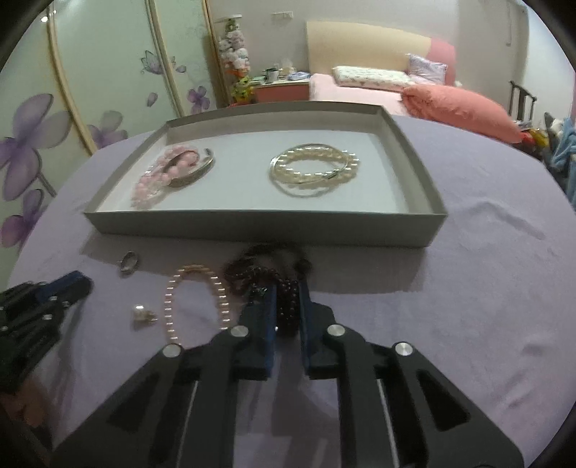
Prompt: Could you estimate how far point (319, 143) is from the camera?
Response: around 9.2 inches

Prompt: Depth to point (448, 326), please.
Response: around 4.0 inches

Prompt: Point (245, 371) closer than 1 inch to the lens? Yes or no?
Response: no

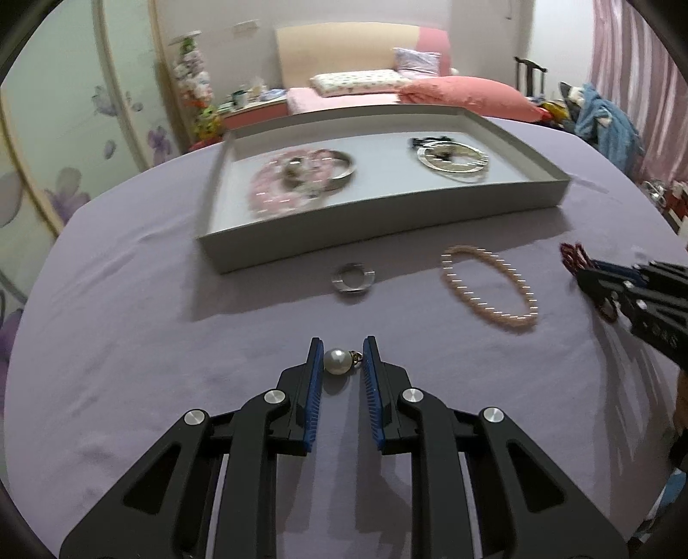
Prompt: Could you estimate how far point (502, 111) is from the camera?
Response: around 37.1 inches

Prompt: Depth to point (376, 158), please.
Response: around 9.7 inches

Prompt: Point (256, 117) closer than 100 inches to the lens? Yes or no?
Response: yes

